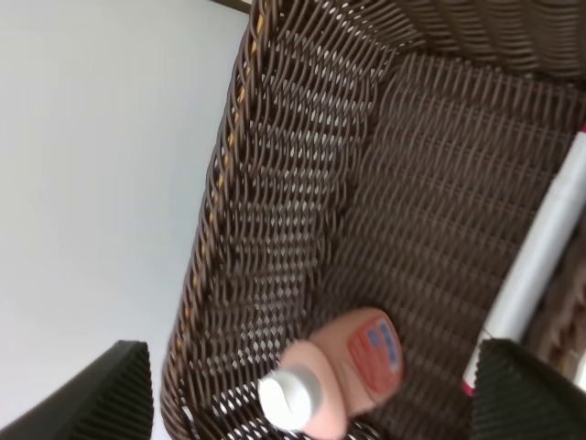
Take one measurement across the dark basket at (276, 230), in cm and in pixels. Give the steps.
Actual span ≈ 17.3 cm
Edges: (206, 180), (516, 251)
Span in the image = √((516 − 206)² + (251 − 180)²) = 318 px
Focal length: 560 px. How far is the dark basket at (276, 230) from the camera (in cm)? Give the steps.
Depth = focal length × actual span ÷ span in the image = 560 × 17.3 ÷ 318 = 30.5 cm
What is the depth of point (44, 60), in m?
0.318
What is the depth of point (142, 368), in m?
0.110
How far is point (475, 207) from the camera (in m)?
0.314
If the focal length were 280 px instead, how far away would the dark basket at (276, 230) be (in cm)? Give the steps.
Depth = focal length × actual span ÷ span in the image = 280 × 17.3 ÷ 318 = 15.2 cm
